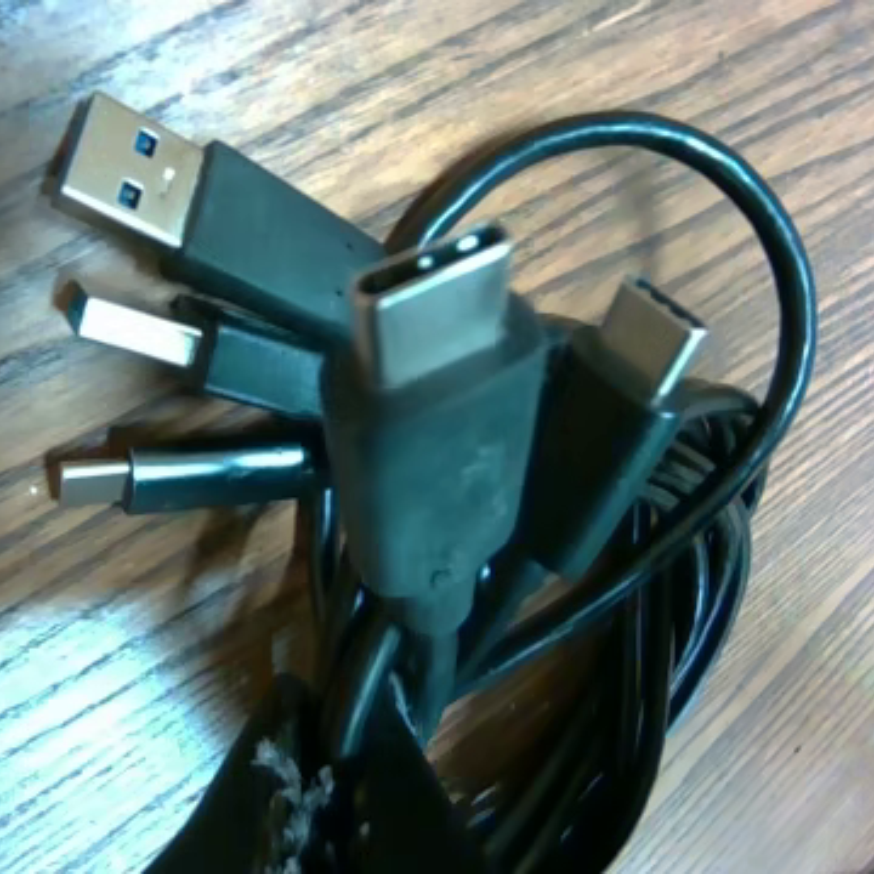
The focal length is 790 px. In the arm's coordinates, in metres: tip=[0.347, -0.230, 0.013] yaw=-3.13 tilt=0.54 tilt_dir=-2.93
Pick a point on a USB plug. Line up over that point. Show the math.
USB plug: at (260, 251)
Where the gripper would land: (253, 622)
Error right in the image ≈ 0.000 m
Error up in the image ≈ 0.054 m
Image right, in the arm's axes = (cos(yaw), sin(yaw)) = (cos(-3.13), sin(-3.13)) = (-1.000, -0.012)
Image up, in the arm's axes = (-sin(yaw), cos(yaw)) = (0.012, -1.000)
Move = error right · image right + error up · image up = 0.000 · (-1.000, -0.012) + 0.054 · (0.012, -1.000) = (0.001, -0.054) m
Goal = tip + move = (0.347, -0.230) + (0.001, -0.054) = (0.348, -0.284) m
Distance to move = √(0.001² + (-0.054)²) = 0.054 m
Lined up before moving (within 0.02 m)? 0.054 ≥ 0.02, so no
